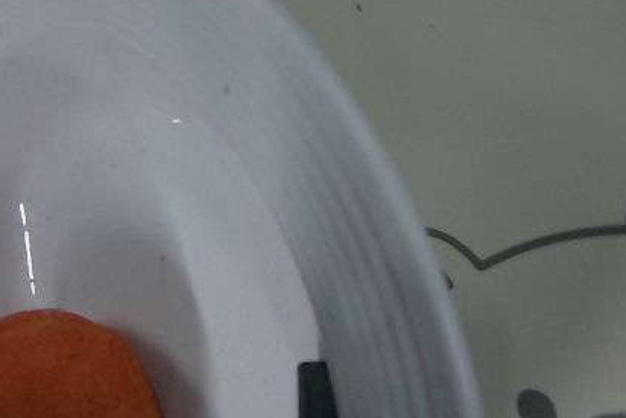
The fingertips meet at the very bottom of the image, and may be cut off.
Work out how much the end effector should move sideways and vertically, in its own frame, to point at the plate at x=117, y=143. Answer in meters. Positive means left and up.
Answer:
+0.056, +0.057
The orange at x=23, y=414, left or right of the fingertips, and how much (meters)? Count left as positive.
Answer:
+0.074
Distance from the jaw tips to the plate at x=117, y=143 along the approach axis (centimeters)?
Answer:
2.6
